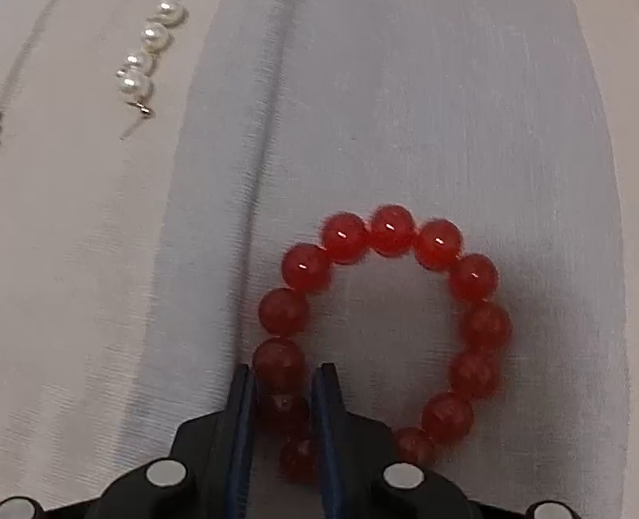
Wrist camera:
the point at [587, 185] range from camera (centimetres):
13.6
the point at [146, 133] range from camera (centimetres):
15.3
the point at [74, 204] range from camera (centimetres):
14.7
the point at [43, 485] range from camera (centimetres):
11.9
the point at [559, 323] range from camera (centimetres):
12.5
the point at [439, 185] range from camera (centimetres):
14.0
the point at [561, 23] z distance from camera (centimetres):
15.6
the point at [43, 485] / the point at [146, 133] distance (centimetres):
11.9
